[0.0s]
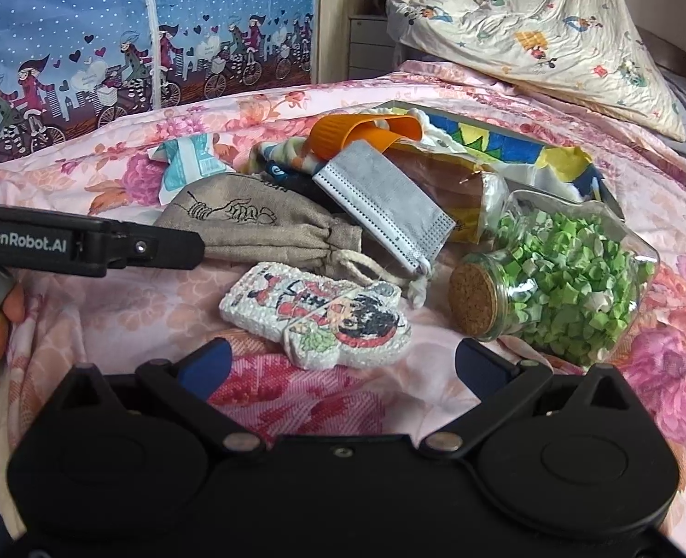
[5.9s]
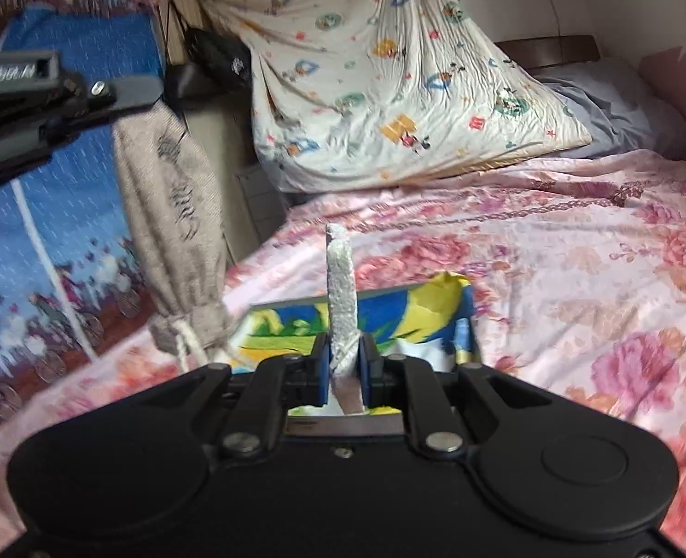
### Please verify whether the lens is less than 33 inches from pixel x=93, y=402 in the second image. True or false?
True.

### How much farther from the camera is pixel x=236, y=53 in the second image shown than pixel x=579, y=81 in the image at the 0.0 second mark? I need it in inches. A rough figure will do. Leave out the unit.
22

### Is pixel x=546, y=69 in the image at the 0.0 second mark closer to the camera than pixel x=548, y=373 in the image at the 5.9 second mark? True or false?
False.

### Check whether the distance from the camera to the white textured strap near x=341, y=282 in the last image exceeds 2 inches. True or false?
True.

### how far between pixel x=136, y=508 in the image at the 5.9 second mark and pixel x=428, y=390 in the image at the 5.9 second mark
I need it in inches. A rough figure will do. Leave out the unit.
3

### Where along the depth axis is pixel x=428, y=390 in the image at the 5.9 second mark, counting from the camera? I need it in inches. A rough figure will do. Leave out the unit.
3

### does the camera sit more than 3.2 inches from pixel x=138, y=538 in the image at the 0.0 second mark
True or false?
False.

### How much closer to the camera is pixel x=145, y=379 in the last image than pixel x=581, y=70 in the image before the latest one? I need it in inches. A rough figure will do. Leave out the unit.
13

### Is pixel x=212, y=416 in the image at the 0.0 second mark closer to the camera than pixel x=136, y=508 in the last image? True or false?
False.

